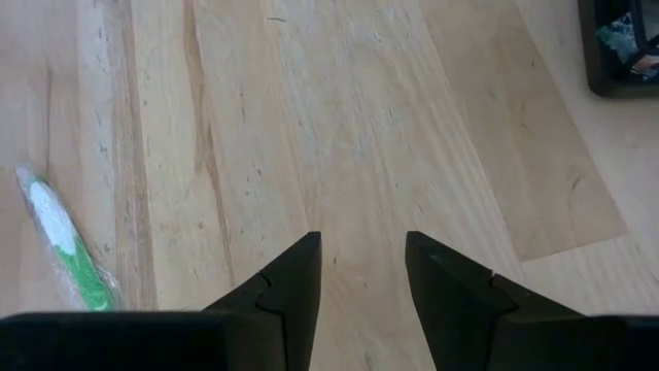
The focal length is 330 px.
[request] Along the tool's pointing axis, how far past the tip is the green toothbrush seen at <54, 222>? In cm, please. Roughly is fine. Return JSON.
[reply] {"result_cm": 8}
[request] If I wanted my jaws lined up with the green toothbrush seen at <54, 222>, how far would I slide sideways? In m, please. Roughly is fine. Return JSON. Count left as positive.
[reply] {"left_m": 0.18}
